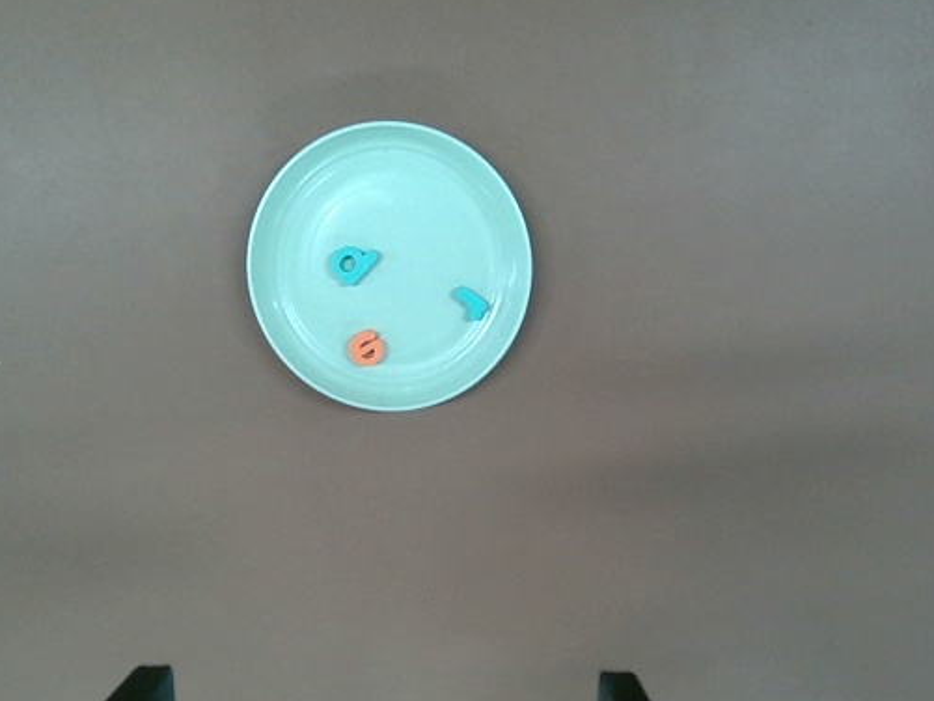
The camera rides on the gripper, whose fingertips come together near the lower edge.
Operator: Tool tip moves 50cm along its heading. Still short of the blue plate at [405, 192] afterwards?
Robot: No.
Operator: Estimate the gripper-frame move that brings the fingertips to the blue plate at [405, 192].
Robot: Left by 1.1cm, up by 18.2cm, forward by 36.8cm.
